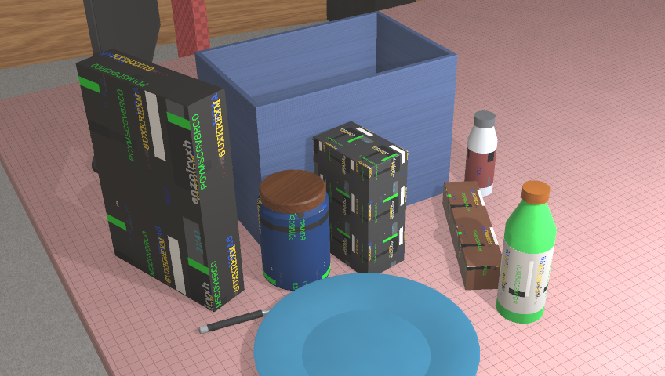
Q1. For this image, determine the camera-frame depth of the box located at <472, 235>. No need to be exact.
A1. 1.05m

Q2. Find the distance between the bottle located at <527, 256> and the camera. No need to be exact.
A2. 0.91m

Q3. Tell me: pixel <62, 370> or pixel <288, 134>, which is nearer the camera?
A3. pixel <288, 134>

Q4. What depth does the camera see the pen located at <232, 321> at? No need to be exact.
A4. 0.97m

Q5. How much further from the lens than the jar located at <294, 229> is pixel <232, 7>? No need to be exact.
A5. 3.06m

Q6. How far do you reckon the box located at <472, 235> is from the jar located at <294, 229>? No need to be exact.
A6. 0.24m

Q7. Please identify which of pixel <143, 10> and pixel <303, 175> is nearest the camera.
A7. pixel <303, 175>

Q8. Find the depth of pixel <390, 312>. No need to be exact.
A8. 0.98m

